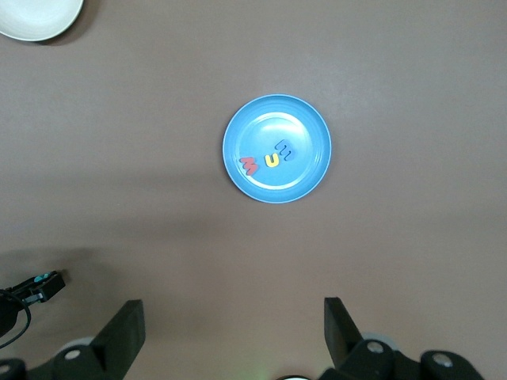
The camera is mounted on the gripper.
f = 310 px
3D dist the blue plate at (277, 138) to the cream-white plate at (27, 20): 481mm.
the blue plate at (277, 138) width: 197mm.
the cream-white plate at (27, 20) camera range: 526mm.
